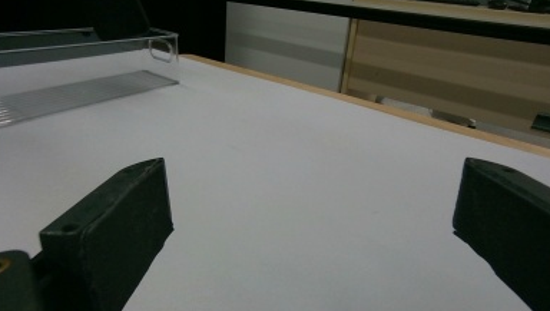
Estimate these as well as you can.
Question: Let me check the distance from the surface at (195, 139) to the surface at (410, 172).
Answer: 217 mm

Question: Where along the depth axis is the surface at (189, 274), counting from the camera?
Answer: 182 mm

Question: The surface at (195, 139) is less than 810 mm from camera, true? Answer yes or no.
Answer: Yes

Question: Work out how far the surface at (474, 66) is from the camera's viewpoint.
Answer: 1181 mm

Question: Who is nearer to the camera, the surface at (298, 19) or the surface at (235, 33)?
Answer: The surface at (298, 19)

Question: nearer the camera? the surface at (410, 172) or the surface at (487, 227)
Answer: The surface at (487, 227)

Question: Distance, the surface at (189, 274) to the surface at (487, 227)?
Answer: 154 mm

